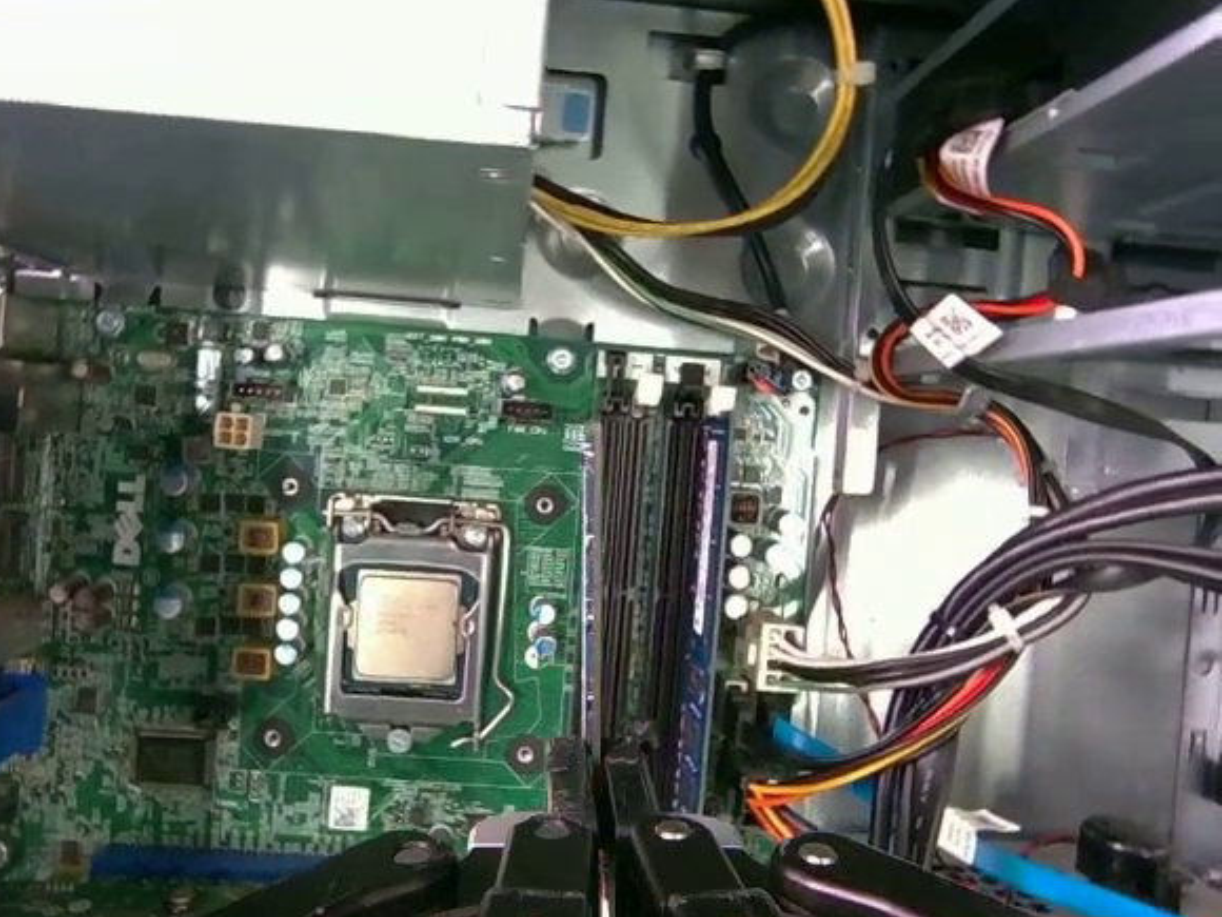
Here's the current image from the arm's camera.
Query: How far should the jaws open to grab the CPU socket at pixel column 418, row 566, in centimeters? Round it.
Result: 5
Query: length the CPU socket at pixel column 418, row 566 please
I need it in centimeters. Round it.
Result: 7
